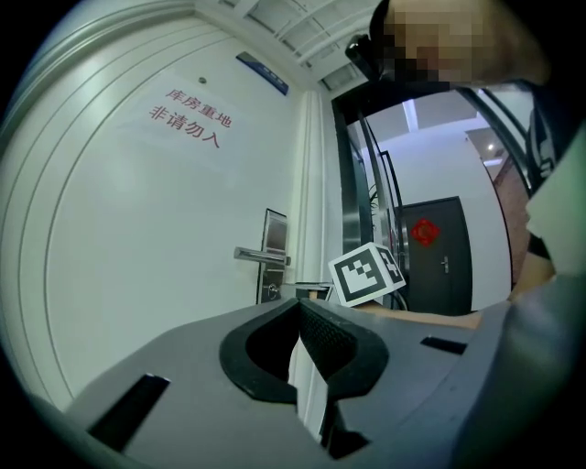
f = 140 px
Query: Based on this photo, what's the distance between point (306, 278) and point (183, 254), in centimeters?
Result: 29.1
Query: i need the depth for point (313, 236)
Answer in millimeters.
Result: 403
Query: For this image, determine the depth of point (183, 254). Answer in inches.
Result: 8.0
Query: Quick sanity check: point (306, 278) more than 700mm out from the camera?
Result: Nope.
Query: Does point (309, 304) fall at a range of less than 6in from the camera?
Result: Yep.
